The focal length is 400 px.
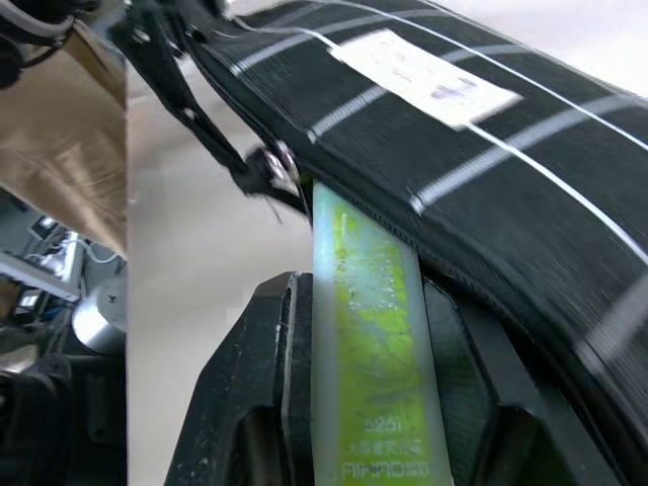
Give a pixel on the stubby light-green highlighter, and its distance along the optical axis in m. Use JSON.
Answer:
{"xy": [367, 345], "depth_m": 0.073}

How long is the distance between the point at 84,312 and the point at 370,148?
0.374 metres

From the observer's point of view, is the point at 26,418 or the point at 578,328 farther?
the point at 26,418

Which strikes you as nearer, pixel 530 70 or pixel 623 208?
pixel 623 208

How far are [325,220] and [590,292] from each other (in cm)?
5.1

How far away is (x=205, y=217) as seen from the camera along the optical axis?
0.219m

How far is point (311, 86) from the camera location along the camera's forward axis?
10.6 cm

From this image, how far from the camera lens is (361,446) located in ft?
0.216

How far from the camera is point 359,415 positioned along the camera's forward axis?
0.222 feet

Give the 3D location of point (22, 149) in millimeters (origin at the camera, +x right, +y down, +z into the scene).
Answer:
(-452, -141, 603)

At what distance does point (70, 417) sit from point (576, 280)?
34.1 centimetres

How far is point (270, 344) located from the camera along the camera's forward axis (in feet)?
0.224

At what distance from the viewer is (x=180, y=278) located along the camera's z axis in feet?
0.663

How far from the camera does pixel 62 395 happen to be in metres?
0.293

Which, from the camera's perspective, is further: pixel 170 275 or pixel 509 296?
pixel 170 275

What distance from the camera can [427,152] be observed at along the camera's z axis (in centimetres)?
8.7

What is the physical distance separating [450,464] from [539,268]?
3.6 centimetres

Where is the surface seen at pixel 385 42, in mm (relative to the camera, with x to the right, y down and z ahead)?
(19, -59, 117)
